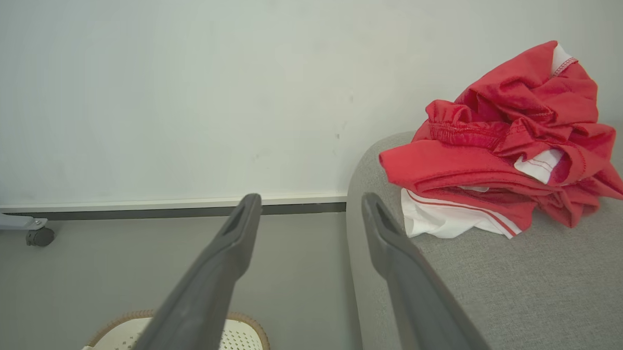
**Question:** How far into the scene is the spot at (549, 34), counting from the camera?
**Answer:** Roughly 44.4 centimeters.

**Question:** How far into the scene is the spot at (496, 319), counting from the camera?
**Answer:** Roughly 18.5 centimeters.

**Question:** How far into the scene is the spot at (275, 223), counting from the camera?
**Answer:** Roughly 72.6 centimeters.

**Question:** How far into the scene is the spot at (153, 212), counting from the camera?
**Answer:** Roughly 75.4 centimeters.

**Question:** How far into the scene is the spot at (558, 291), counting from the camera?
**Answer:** Roughly 18.6 centimeters.

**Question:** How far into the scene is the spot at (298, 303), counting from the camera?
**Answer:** Roughly 54.0 centimeters.

